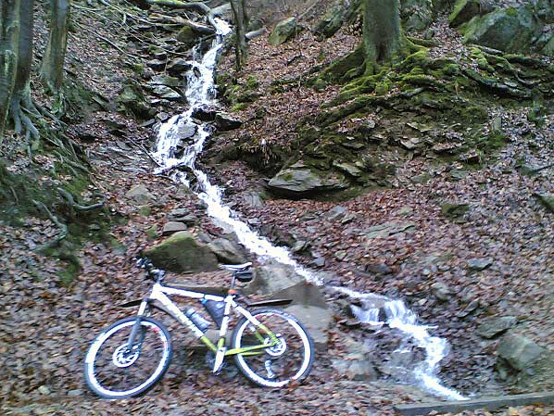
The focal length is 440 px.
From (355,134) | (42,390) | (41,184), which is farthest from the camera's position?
(355,134)

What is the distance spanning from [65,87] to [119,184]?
4.50 meters

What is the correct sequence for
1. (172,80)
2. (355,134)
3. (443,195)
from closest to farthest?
(443,195)
(355,134)
(172,80)

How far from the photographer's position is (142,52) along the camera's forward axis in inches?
739

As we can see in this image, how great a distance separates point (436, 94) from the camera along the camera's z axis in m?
11.4

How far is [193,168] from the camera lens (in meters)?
13.0

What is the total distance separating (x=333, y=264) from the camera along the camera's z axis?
8839 millimetres

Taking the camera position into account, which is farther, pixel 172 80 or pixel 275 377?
pixel 172 80

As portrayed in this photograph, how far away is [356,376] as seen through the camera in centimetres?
552

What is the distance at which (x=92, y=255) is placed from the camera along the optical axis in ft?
24.8

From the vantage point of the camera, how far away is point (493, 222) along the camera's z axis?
837cm

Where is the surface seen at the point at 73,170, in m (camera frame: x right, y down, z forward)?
(-4.20, -0.77, 9.08)

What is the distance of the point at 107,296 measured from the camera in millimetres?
6785

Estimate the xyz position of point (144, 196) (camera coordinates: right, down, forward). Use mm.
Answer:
(-2960, -250, 9864)

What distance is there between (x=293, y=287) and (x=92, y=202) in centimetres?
431

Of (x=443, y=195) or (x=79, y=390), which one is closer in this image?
(x=79, y=390)

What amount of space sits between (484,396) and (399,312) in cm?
223

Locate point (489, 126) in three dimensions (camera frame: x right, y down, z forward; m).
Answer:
(5.09, -1.95, 10.59)

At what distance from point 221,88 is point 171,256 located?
10959mm

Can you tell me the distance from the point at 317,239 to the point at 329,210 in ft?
3.59

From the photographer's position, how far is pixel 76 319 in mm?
6043

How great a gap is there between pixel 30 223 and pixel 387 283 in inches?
242

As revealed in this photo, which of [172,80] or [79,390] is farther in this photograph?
[172,80]
